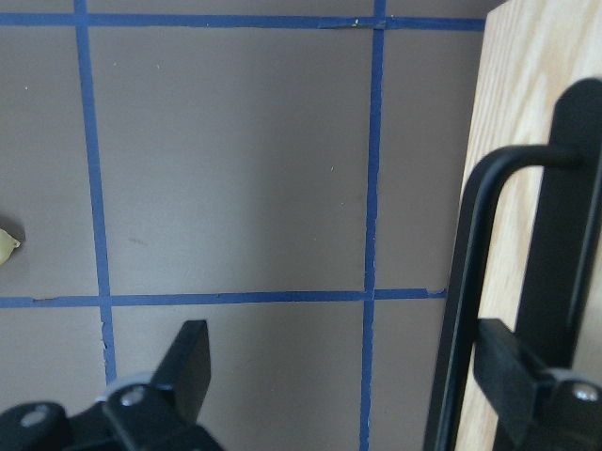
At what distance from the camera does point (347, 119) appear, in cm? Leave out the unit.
38

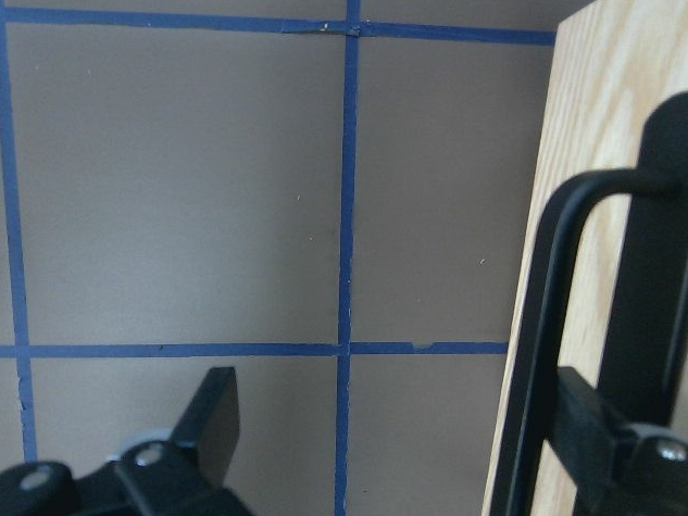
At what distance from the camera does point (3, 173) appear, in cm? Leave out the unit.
36

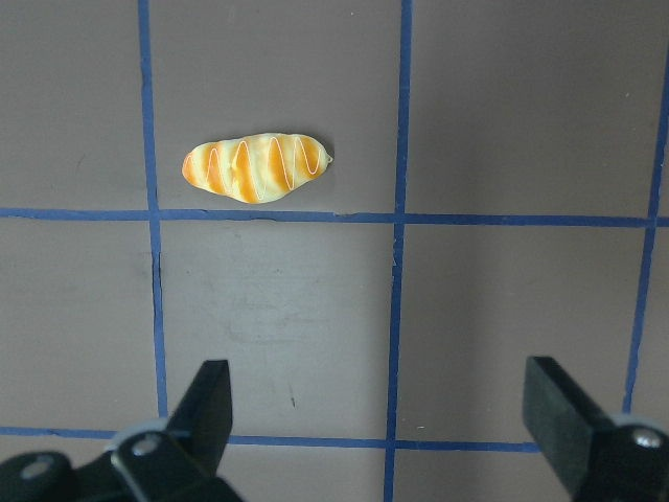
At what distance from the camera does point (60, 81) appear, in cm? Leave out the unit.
46

